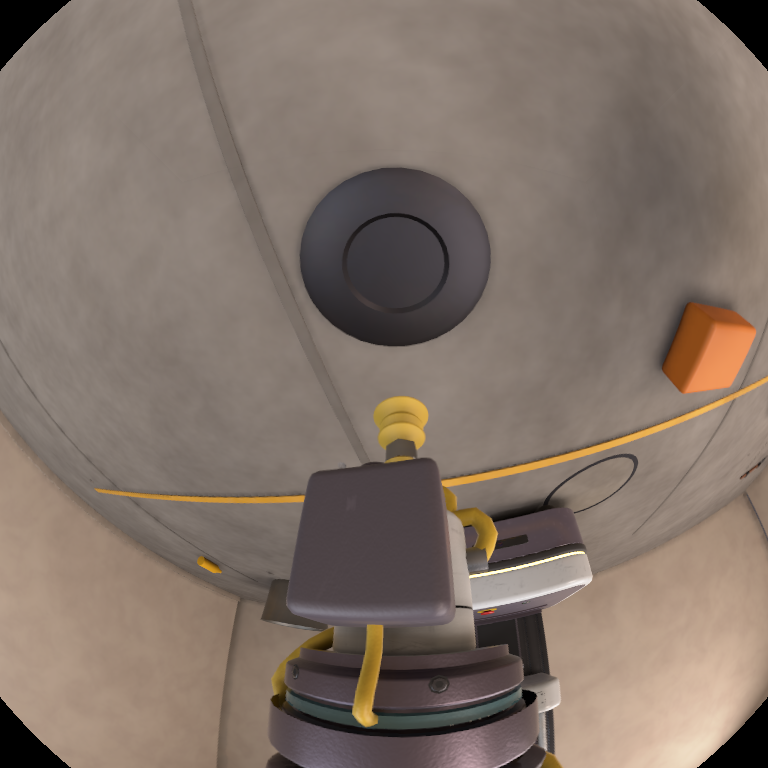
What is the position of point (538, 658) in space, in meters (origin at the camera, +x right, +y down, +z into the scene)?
(0.479, 0.852, 0.555)

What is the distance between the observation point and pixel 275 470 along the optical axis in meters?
0.59

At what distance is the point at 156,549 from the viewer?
4.433ft

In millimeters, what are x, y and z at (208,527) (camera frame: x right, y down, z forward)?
(-639, 522, 870)

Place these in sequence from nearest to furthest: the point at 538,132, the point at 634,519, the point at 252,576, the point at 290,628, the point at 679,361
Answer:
the point at 538,132
the point at 679,361
the point at 634,519
the point at 252,576
the point at 290,628

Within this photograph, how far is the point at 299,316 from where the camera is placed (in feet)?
1.19

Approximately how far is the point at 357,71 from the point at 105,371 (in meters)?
0.66

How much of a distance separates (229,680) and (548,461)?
3.18 metres

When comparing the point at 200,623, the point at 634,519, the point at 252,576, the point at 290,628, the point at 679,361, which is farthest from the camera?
the point at 290,628

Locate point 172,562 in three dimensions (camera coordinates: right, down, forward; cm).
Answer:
(-156.2, 131.8, 153.5)

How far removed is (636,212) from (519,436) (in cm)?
42.1

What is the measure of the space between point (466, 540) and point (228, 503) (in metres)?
0.64

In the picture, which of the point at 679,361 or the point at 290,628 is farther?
the point at 290,628

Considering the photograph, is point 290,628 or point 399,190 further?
point 290,628

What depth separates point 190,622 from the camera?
1466 millimetres

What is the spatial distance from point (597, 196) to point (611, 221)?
0.04 metres

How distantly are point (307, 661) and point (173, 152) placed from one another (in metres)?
0.45

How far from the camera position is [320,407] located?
18.30 inches

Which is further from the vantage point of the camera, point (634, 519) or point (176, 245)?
point (634, 519)

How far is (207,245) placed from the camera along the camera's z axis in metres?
0.30

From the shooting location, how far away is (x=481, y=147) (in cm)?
23.1

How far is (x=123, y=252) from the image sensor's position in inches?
11.26

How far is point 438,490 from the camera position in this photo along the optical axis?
58mm
